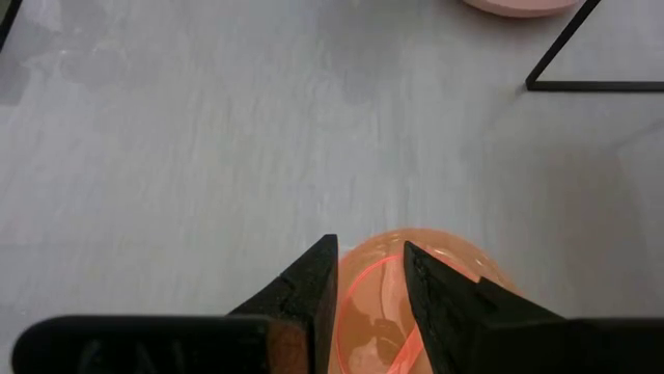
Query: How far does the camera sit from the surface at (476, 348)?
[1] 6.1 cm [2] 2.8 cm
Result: [1]
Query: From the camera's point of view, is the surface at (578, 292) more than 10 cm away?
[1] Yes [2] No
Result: [1]
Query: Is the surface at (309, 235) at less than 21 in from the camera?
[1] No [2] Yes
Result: [2]
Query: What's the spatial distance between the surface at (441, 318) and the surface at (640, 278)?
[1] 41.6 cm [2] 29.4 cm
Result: [2]
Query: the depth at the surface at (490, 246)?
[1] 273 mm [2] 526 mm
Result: [1]
